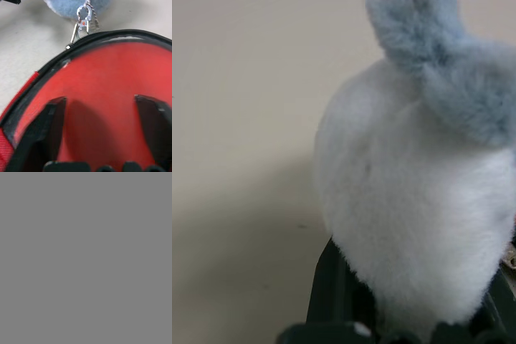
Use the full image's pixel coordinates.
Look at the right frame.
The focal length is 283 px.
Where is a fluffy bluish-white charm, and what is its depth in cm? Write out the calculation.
Position in the image: (421, 216)
Endpoints: (373, 292), (470, 34)
Apparent span = sqrt((470 - 373)**2 + (292 - 34)**2) = 276 px
Physical span ~ 5.8 cm
Depth = focal length * physical span / apparent span = 283 * 5.8 / 276 = 5.9 cm
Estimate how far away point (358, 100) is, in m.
0.070
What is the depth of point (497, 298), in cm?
6.3
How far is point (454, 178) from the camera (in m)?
0.054
